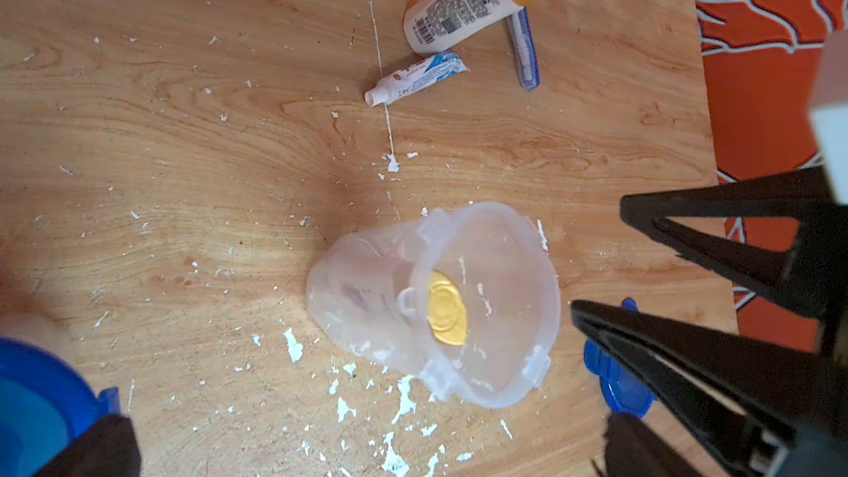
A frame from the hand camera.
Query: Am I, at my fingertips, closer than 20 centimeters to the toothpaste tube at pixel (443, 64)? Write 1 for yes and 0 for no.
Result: 0
